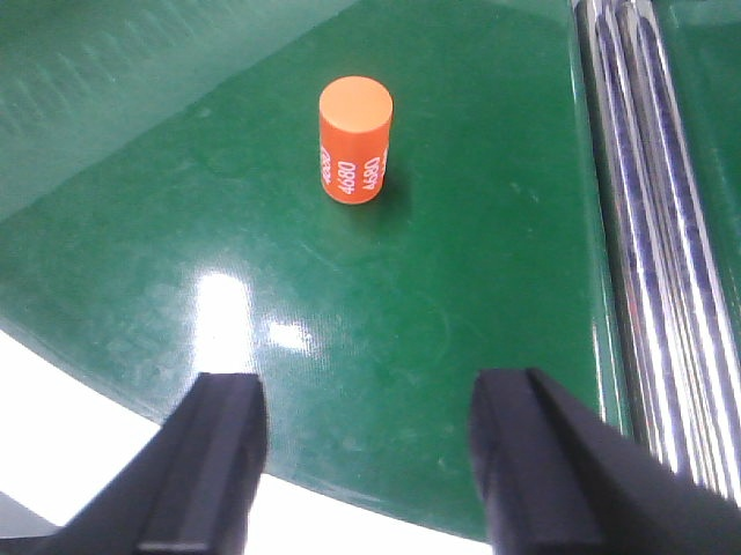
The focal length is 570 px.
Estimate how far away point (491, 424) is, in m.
0.092
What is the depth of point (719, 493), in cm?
33.0
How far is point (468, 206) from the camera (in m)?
0.411
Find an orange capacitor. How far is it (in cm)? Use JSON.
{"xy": [353, 139], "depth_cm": 34.3}
